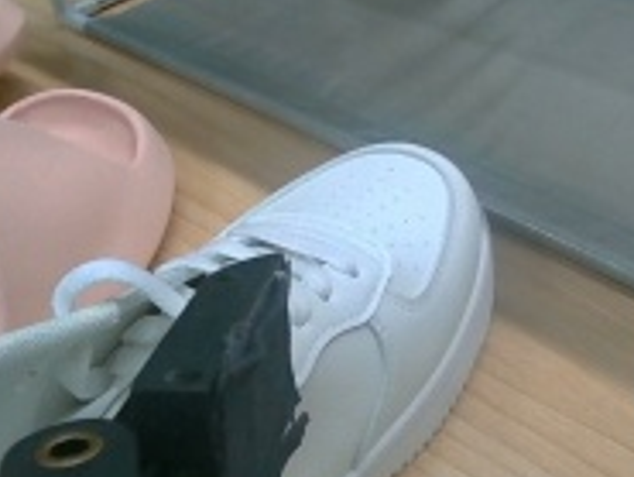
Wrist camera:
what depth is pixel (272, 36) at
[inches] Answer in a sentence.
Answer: It's roughly 18.8 in from the lens.
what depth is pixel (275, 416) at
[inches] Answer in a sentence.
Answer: It's roughly 3.8 in from the lens.
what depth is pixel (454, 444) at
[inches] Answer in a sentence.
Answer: It's roughly 9.9 in from the lens.
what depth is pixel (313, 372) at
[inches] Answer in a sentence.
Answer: It's roughly 7.9 in from the lens.
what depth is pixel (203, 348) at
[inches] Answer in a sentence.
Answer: It's roughly 3.3 in from the lens.
